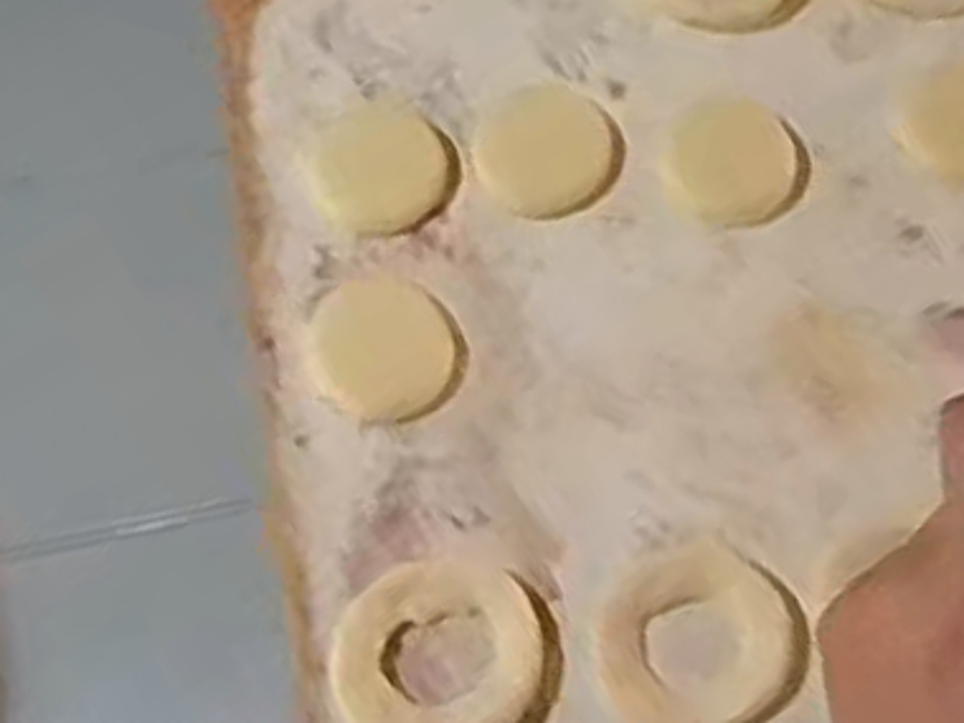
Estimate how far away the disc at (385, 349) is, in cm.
56.6
